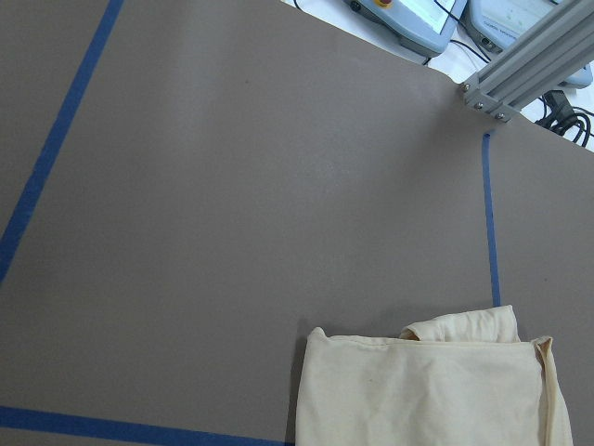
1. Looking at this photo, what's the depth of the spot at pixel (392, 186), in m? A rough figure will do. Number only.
0.41
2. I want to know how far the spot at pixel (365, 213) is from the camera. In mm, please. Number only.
384
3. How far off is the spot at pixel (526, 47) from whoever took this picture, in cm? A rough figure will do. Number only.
42
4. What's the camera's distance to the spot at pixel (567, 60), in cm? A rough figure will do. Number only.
42
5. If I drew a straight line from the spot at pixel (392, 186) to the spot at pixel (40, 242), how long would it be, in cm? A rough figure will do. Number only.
29
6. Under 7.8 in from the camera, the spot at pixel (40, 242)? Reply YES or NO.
NO.
